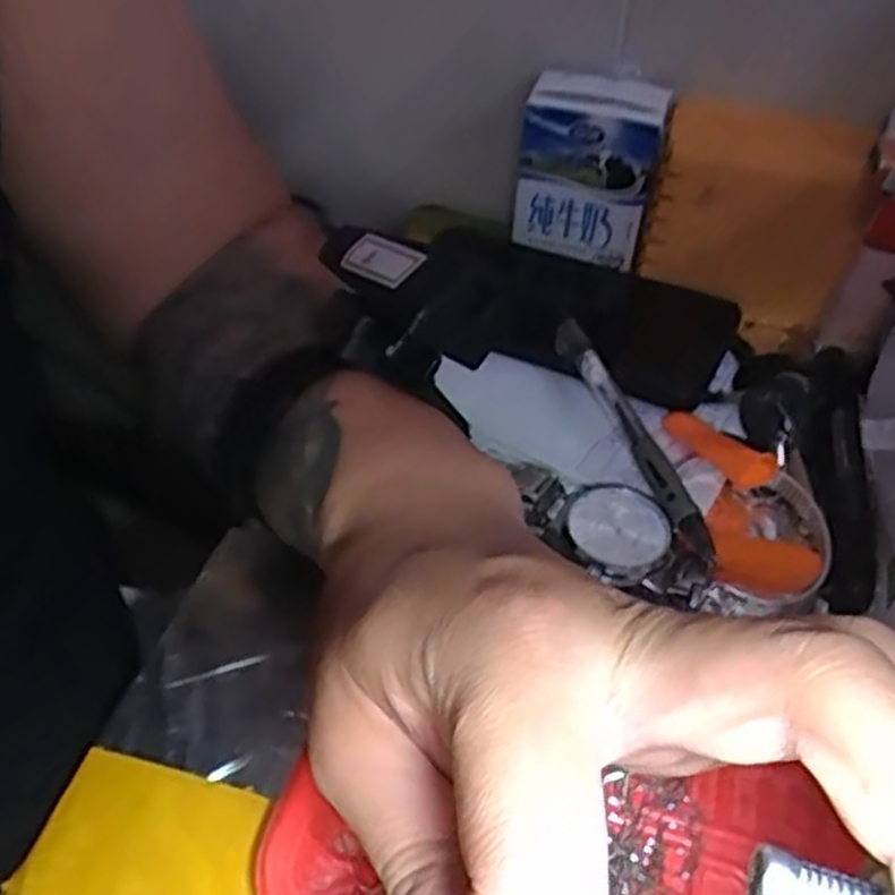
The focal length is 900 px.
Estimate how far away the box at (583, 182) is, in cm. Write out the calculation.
Opposite edges: (606, 77), (564, 256)
Real size parallel to the image plane ≈ 9.4 cm
Apparent size = √((606 - 564)² + (256 - 77)²) = 184 px
Depth = focal length · real size / apparent size = 900 · 9.4 / 184 = 46.0 cm
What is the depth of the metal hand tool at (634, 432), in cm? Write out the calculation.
Opposite edges: (559, 324), (712, 564)
Real size parallel to the image plane ≈ 11.8 cm
Apparent size = √((712 - 559)² + (564 - 324)²) = 285 px
Depth = focal length · real size / apparent size = 900 · 11.8 / 285 = 37.3 cm
